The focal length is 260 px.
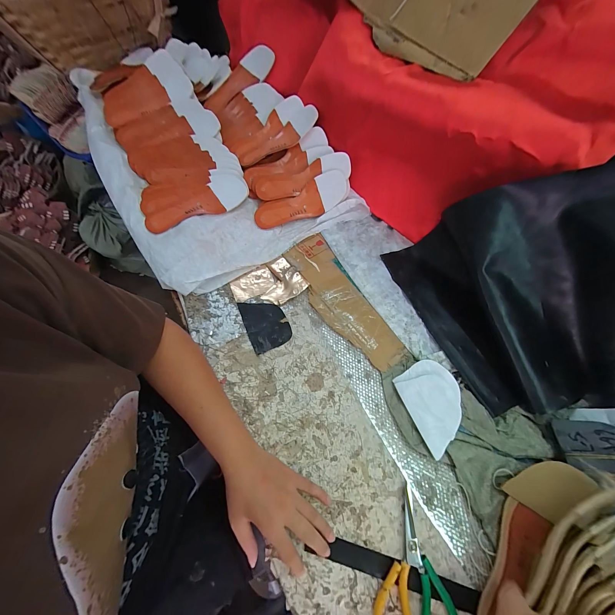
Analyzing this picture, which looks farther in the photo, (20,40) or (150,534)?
(20,40)

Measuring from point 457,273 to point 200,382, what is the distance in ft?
1.643

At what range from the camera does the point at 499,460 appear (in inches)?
16.01

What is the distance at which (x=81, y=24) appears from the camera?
2.364 ft

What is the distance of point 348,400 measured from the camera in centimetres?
45.4

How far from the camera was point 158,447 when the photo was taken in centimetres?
39.6

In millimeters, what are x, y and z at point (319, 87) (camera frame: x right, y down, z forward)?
(29, -543, 643)

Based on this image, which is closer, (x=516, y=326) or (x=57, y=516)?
(x=57, y=516)

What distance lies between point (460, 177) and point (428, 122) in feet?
0.395

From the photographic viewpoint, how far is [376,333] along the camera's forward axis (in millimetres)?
510

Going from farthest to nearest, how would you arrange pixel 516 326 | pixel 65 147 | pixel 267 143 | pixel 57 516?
pixel 65 147, pixel 267 143, pixel 516 326, pixel 57 516

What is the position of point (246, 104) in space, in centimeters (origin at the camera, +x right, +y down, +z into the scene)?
(-17.6, -58.7, 75.2)

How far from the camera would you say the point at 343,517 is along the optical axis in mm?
374

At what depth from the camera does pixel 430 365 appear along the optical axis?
1.534ft

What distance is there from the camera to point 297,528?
333 millimetres

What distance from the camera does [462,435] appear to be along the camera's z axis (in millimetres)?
430

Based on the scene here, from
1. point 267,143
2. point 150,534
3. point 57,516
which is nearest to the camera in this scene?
point 57,516

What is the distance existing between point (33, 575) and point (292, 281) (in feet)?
1.548

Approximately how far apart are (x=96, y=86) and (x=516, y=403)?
131.6 cm

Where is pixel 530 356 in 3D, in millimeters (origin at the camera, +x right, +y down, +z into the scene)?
(378, 84, 441)

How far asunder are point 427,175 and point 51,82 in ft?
4.445

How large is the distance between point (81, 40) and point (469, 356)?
1316mm
